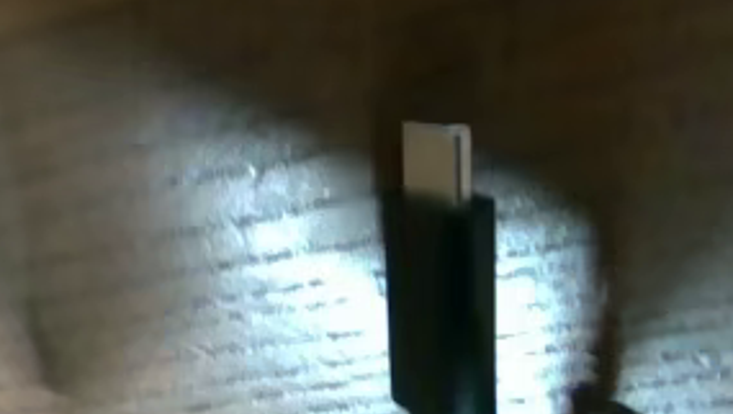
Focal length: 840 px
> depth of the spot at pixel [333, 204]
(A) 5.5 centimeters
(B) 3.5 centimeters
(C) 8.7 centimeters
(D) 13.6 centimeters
(C)
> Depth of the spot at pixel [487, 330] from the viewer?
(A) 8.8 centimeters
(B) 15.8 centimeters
(A)
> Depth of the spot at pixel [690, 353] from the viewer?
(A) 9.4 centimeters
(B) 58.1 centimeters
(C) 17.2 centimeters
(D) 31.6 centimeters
(A)
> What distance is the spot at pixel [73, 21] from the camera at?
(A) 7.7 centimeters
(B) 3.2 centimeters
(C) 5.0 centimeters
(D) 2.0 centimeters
(A)
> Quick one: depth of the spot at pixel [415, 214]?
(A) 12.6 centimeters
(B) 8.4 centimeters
(B)
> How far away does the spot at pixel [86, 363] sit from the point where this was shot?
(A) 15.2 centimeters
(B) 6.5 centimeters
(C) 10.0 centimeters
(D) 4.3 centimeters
(C)
